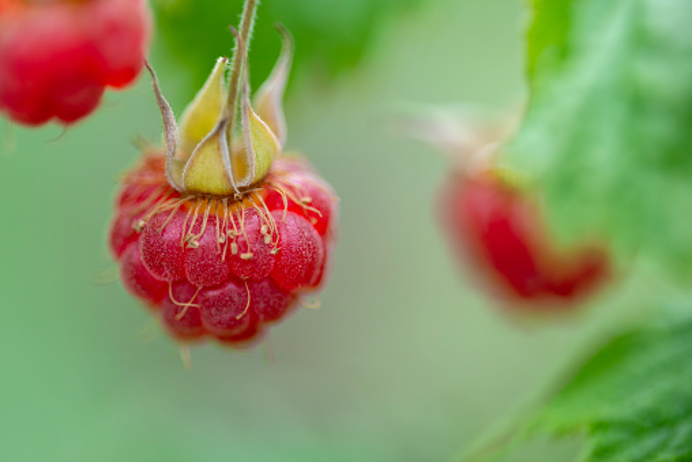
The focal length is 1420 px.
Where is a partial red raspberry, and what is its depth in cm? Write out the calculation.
Location: (222, 251)
Edges: (113, 254), (331, 245)
Apparent size = sqrt((331 - 113)^2 + (254 - 245)^2) = 218 px
Actual size ≈ 1.6 cm
Distance from the camera = focal length * actual size / apparent size = 1420 * 1.6 / 218 = 10.4 cm
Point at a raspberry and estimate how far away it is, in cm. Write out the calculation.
Location: (506, 222)
Edges: (424, 120), (568, 305)
Apparent size = sqrt((568 - 424)^2 + (305 - 120)^2) = 234 px
Actual size ≈ 2.4 cm
Distance from the camera = focal length * actual size / apparent size = 1420 * 2.4 / 234 = 14.6 cm
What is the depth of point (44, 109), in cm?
9.3
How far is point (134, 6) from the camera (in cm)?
9.3
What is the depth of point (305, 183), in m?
0.108
